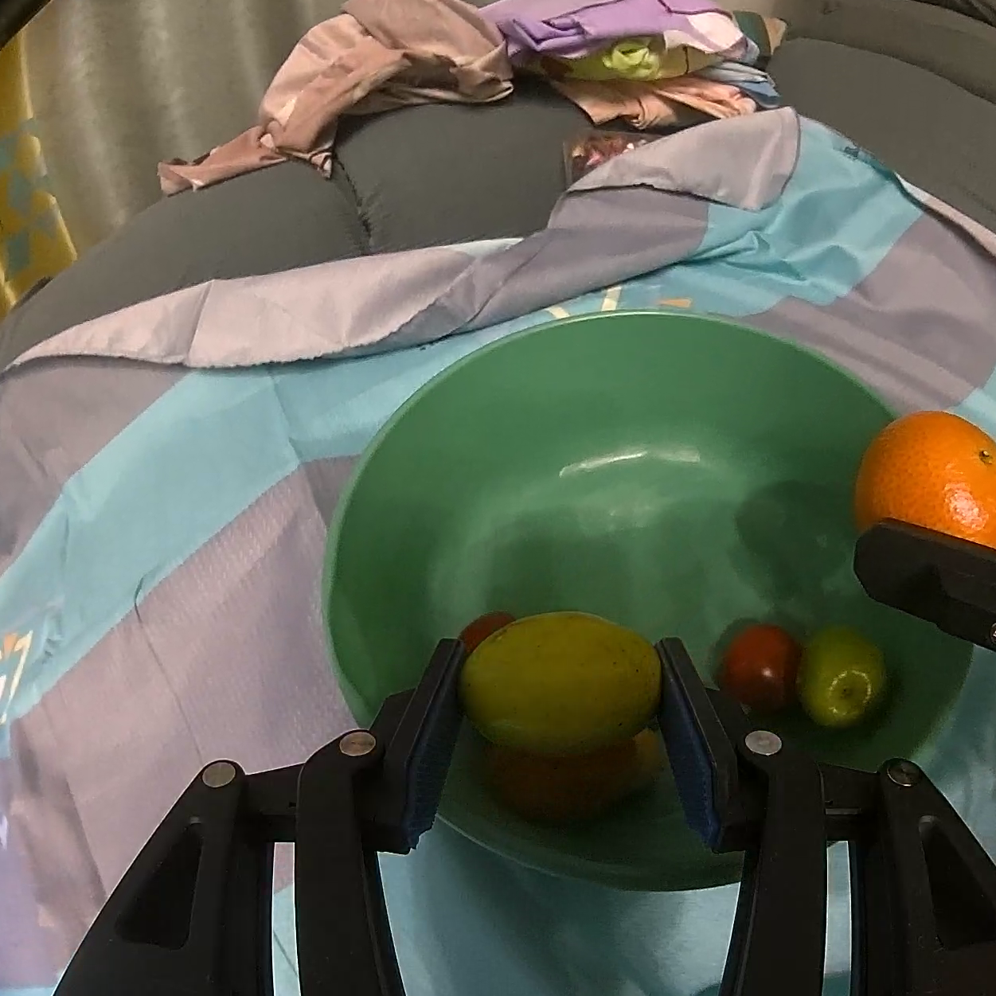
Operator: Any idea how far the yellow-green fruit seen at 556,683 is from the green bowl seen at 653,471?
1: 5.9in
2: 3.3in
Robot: 1
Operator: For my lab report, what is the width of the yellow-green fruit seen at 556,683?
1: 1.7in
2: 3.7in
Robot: 1
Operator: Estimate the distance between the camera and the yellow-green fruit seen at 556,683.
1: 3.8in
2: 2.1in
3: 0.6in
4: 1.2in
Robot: 1
